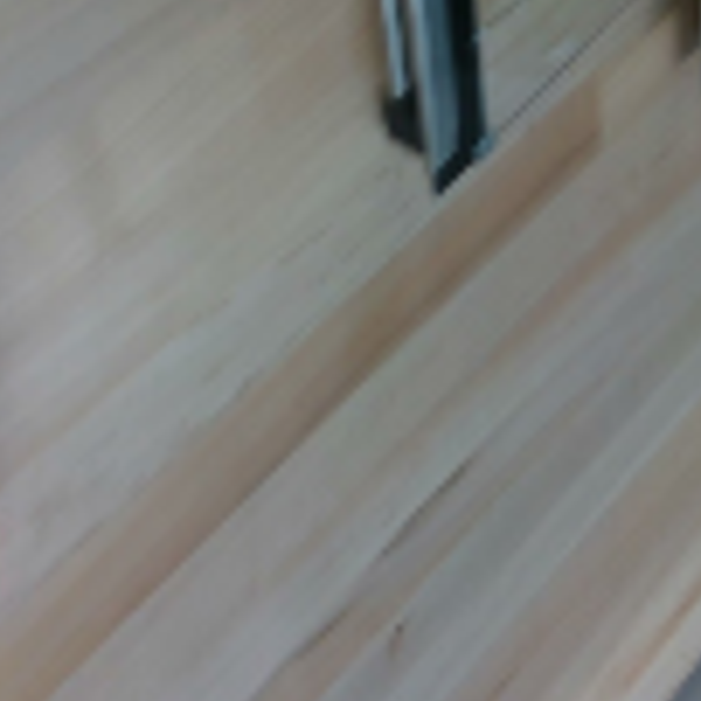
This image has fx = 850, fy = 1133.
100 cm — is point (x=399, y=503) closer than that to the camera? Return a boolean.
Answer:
true
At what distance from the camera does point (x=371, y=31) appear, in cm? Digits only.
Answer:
34.6
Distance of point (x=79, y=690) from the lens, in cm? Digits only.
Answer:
35.2
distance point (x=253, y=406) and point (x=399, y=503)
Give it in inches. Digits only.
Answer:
3.9
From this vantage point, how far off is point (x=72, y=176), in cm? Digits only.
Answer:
29.6
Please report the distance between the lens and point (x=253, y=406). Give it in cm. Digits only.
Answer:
36.3
